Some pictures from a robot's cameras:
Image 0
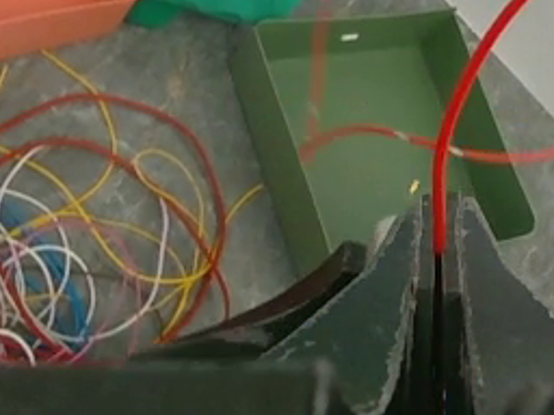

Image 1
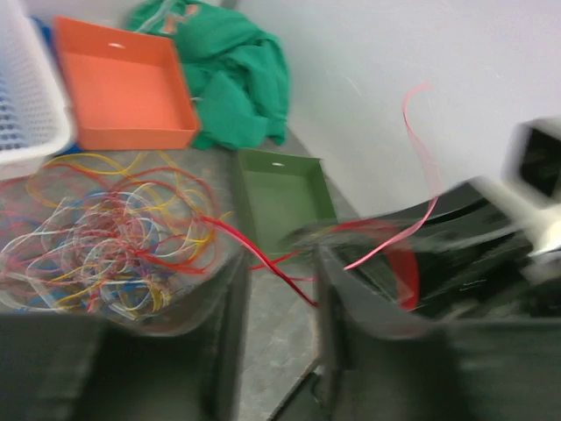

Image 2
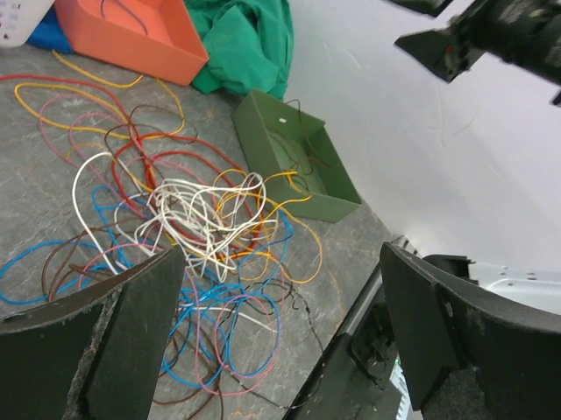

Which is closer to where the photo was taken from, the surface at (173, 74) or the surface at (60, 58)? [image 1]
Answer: The surface at (60, 58)
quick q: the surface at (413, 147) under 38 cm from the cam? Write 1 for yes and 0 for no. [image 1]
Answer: 0
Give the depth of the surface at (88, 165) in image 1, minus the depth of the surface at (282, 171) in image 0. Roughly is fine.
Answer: -9 cm
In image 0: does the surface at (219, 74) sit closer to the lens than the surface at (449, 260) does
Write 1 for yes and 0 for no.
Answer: 0
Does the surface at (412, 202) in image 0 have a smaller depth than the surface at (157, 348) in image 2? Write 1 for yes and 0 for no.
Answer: 0
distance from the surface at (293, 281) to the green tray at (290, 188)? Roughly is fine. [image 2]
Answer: 12 cm
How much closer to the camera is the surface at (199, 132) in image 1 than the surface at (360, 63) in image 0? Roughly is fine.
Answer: 10 cm
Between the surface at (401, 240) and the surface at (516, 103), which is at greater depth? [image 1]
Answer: The surface at (516, 103)
